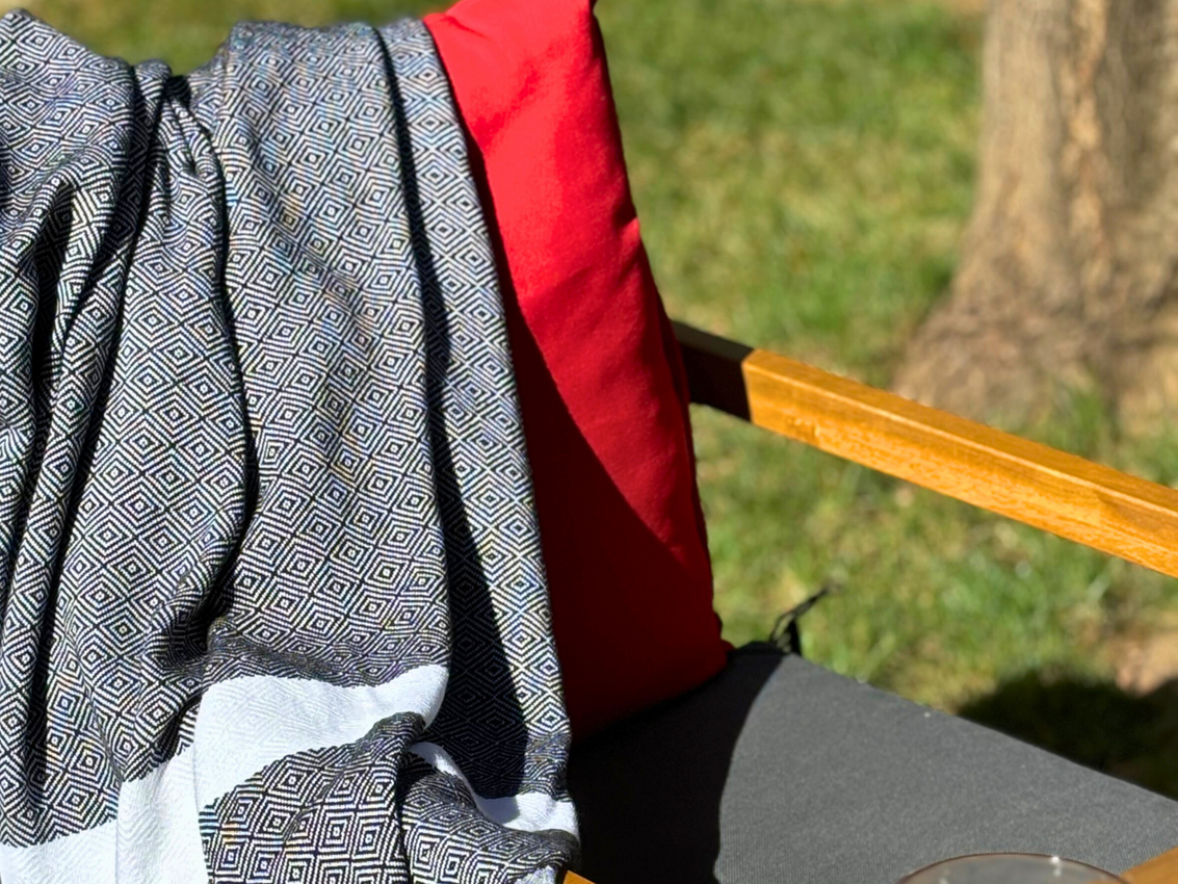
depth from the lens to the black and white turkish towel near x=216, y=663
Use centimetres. 156 centimetres
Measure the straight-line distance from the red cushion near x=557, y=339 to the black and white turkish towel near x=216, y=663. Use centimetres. 27 centimetres
